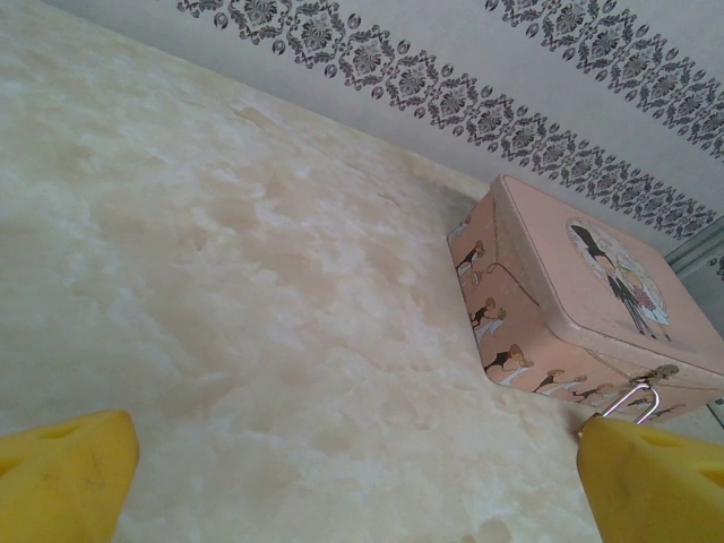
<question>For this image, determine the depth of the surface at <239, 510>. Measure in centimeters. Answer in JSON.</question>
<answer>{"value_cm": 20.9}</answer>
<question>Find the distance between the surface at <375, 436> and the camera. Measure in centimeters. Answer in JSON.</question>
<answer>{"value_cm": 27.2}</answer>
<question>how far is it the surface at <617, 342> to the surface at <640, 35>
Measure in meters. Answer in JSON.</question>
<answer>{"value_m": 0.393}</answer>
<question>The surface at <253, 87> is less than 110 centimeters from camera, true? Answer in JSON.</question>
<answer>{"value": true}</answer>
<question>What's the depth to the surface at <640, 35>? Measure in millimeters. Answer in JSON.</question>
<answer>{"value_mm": 500}</answer>
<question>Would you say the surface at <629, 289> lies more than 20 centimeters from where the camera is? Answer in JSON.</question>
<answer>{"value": true}</answer>
